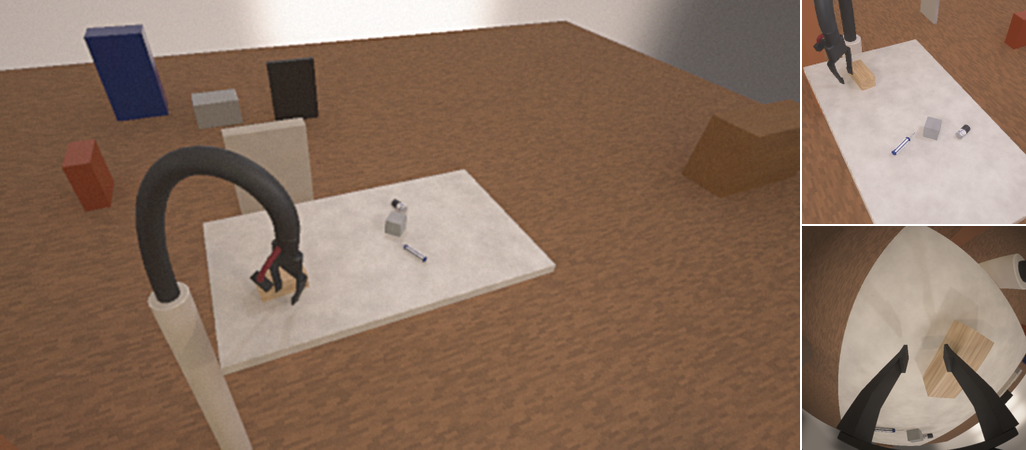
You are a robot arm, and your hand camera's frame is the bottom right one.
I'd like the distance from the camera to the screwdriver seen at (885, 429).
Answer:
The screwdriver seen at (885, 429) sits about 26.0 centimetres away.
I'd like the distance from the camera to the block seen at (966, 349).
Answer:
The block seen at (966, 349) sits about 11.8 centimetres away.
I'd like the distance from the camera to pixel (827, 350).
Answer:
Pixel (827, 350) sits about 102.2 centimetres away.
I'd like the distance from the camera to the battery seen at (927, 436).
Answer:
The battery seen at (927, 436) sits about 31.6 centimetres away.
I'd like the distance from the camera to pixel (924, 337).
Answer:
Pixel (924, 337) sits about 15.9 centimetres away.
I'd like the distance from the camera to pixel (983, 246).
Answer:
Pixel (983, 246) sits about 70.8 centimetres away.
